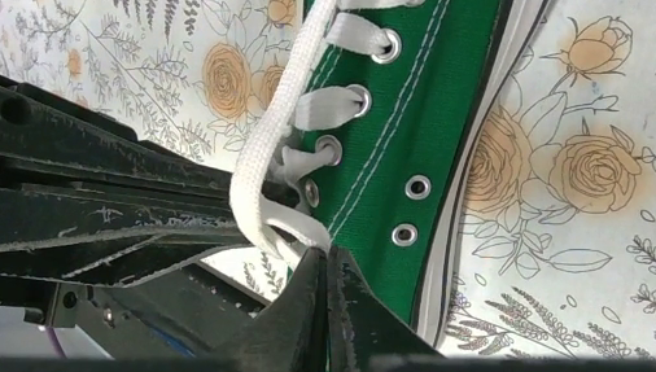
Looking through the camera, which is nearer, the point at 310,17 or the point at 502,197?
the point at 310,17

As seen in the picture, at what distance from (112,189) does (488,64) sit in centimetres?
11.6

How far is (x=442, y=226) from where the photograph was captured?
0.201m

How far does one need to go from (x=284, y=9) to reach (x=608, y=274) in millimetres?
174

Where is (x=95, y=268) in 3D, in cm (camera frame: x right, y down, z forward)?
(-8.2, 2.9, 19.7)

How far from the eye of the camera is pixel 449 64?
0.538ft

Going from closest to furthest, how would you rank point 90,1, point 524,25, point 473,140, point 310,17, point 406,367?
1. point 406,367
2. point 310,17
3. point 524,25
4. point 473,140
5. point 90,1

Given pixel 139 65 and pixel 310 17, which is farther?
pixel 139 65

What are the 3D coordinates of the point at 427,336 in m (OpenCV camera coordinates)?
(0.039, 0.060, 0.221)

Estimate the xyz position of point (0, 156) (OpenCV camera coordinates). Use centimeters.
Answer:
(-8.5, -0.8, 14.6)

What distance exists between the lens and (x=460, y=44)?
6.41 inches

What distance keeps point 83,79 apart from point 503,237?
32.4cm

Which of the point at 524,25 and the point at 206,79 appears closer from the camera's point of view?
the point at 524,25

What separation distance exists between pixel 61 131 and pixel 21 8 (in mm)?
369

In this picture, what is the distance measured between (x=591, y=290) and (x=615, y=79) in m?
0.071

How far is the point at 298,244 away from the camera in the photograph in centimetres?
16.2

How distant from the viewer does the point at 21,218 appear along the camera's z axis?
14.6 centimetres

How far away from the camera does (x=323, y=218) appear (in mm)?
180

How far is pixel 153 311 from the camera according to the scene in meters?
0.400

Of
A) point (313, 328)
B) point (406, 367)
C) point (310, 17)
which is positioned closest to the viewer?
point (406, 367)

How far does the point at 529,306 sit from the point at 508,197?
0.137ft

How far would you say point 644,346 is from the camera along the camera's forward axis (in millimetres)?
181

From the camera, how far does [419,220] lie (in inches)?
7.40
